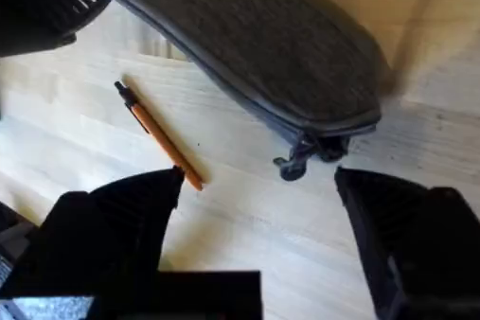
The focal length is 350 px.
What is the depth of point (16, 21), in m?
0.22
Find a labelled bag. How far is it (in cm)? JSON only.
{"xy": [292, 59], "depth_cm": 18.9}
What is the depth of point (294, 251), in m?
0.32
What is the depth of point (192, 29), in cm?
18.3
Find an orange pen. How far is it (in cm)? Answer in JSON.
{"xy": [151, 126], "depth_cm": 36.0}
